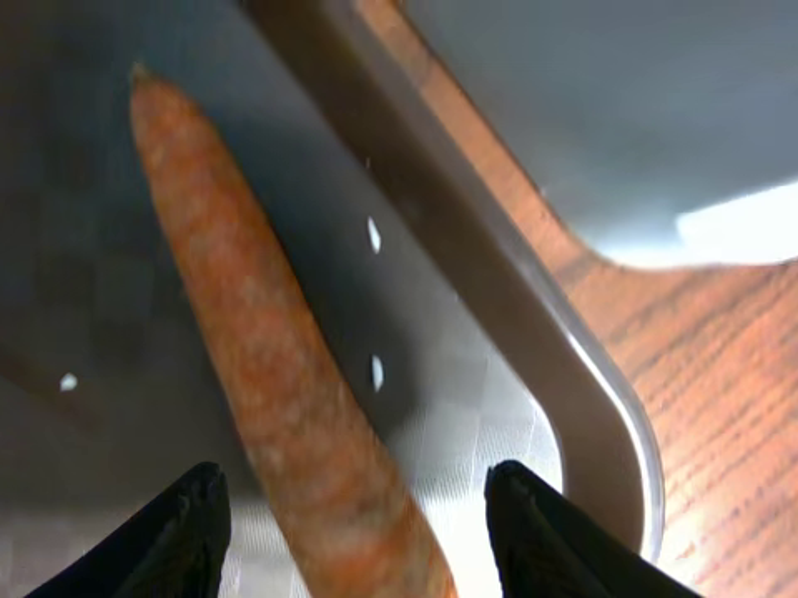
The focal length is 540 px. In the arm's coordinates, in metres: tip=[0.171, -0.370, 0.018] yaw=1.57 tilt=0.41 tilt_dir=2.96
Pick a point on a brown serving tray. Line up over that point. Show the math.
Brown serving tray: at (516, 348)
Going straight down, the gripper lands at: (347, 490)
Error right in the image ~ 0.038 m
Error up in the image ~ 0.023 m
Image right, in the arm's axes = (cos(yaw), sin(yaw)) = (cos(1.57), sin(1.57)) = (0.001, 1.000)
Image up, in the arm's axes = (-sin(yaw), cos(yaw)) = (-1.000, 0.001)
Move = error right * image right + error up * image up = 0.038 * (0.001, 1.000) + 0.023 * (-1.000, 0.001) = (-0.023, 0.038) m
New position = tip + move = (0.171, -0.370) + (-0.023, 0.038) = (0.148, -0.332) m
Distance to move = sqrt((-0.023)**2 + 0.038**2) = 0.044 m
Already lined up (within 0.02 m)? 0.044 >= 0.02, so no
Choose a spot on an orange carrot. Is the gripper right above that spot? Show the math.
Orange carrot: at (266, 348)
Going straight down, the gripper lands at: (347, 490)
Error right in the image ~ -0.014 m
Error up in the image ~ 0.025 m
Image right, in the arm's axes = (cos(yaw), sin(yaw)) = (cos(1.57), sin(1.57)) = (0.001, 1.000)
Image up, in the arm's axes = (-sin(yaw), cos(yaw)) = (-1.000, 0.001)
Move = error right * image right + error up * image up = -0.014 * (0.001, 1.000) + 0.025 * (-1.000, 0.001) = (-0.025, -0.014) m
New position = tip + move = (0.171, -0.370) + (-0.025, -0.014) = (0.146, -0.384) m
Distance to move = sqrt((-0.025)**2 + (-0.014)**2) = 0.029 m
Lined up (within 0.02 m)? 0.029 >= 0.02, so no
